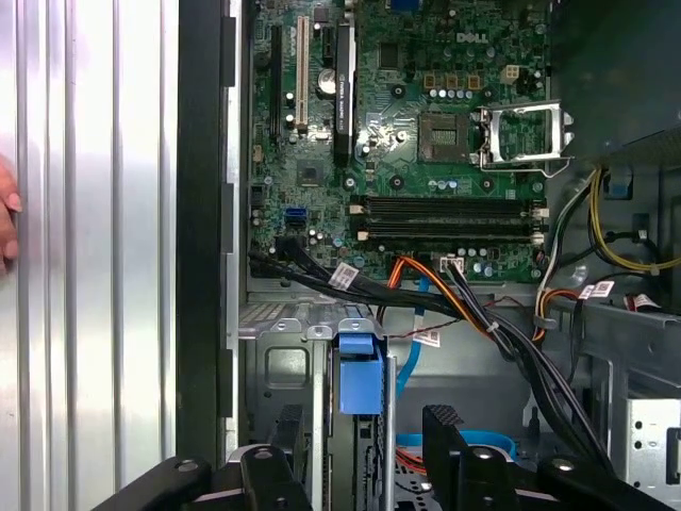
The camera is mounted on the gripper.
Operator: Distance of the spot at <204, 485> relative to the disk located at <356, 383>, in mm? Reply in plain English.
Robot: A string stretched from the disk located at <356, 383> to the spot at <204, 485> would measure 116 mm.
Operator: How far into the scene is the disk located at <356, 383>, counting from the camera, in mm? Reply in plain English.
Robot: The distance between the lens and the disk located at <356, 383> is 207 mm.
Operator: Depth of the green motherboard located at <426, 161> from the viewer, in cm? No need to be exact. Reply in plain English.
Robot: Relative to the camera, the green motherboard located at <426, 161> sits at a depth of 35 cm.
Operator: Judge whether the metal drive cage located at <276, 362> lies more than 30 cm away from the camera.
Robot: Yes.
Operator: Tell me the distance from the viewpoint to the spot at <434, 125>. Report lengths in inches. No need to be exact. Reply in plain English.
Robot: From where the picture was taken, the spot at <434, 125> is about 14 in away.
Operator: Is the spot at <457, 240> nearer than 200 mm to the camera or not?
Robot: No.
